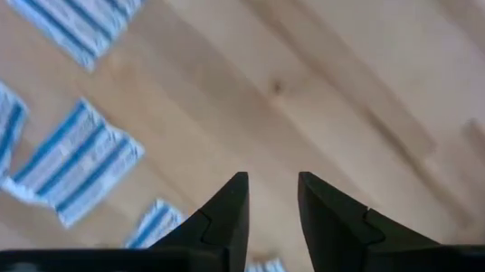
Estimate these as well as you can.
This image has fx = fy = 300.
Q: Give the depth of the white blue-striped packet at (89, 153) relative to the camera.
A: 20.2 cm
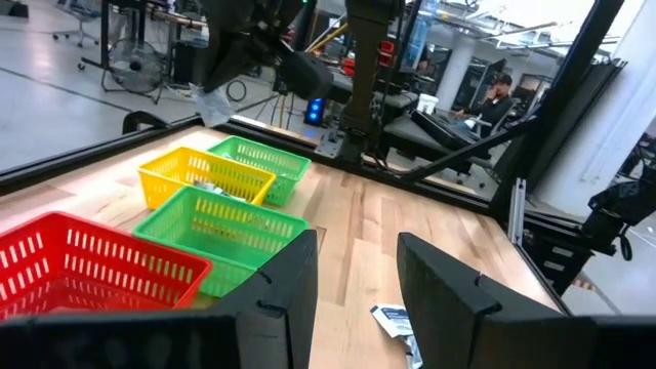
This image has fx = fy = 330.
Q: Give the depth of the green bin at (212, 226) relative to the camera.
A: 41.4 cm
